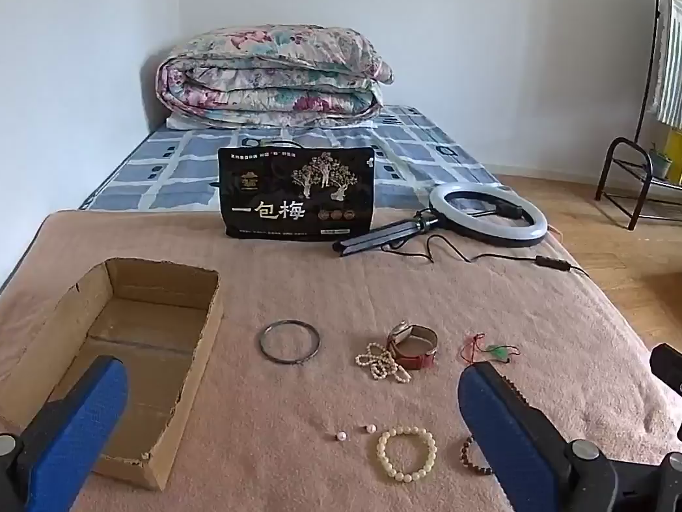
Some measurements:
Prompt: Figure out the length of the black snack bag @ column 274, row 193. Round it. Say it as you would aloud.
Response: Twenty-four centimetres.

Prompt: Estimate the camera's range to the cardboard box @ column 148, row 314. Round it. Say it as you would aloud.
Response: Forty-eight centimetres.

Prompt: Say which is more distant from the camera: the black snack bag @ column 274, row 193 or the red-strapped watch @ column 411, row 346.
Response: The black snack bag.

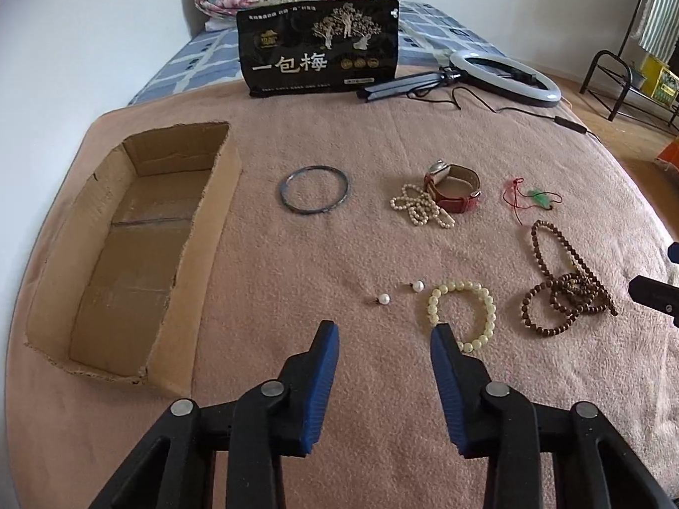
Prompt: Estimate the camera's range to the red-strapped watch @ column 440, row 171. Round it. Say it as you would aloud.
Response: Thirty-one centimetres.

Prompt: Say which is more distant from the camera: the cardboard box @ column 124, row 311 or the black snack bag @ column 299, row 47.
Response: The black snack bag.

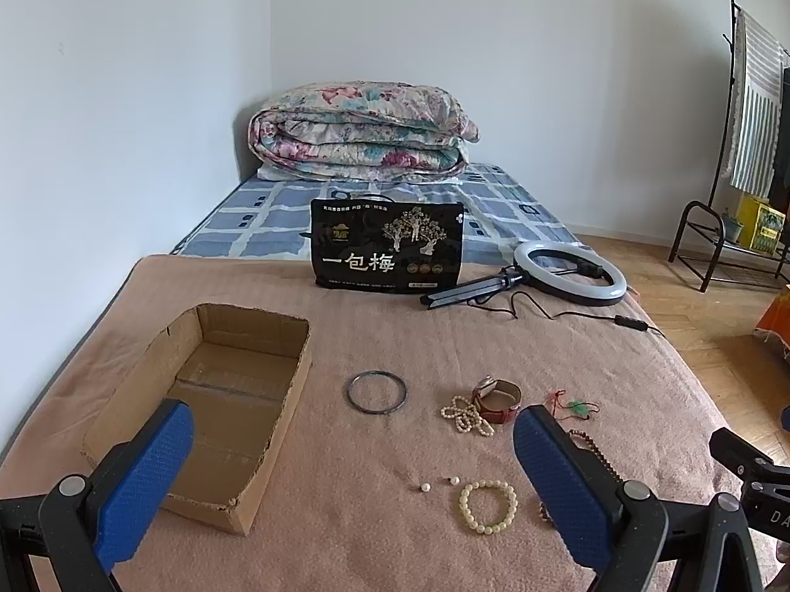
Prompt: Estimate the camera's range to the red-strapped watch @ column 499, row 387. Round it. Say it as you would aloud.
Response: Forty-four centimetres.

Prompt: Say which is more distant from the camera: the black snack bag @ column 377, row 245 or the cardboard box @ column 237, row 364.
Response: The black snack bag.

